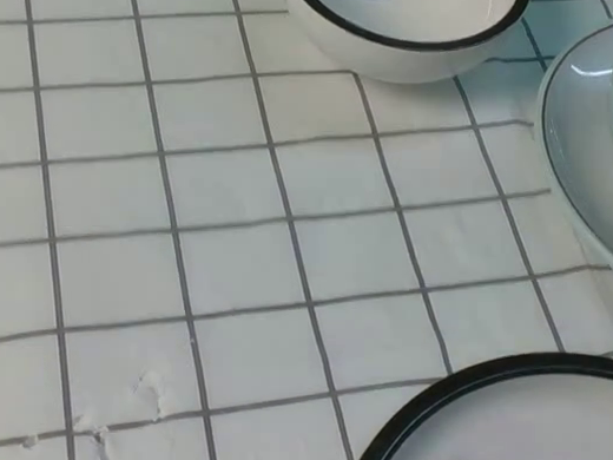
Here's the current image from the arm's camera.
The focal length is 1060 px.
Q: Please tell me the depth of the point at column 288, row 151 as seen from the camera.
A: Maybe 46.0 centimeters.
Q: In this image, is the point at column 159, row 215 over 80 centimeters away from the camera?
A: no
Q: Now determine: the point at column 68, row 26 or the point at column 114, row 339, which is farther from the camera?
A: The point at column 68, row 26, I'd say.
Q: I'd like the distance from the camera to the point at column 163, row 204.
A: 43.5 centimeters.
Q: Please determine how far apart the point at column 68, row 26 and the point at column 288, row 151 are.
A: Around 11.8 centimeters.
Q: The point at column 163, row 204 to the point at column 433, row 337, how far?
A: Looks like 12.2 centimeters.
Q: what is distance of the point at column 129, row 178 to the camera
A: The camera is 44.0 centimeters from the point at column 129, row 178.
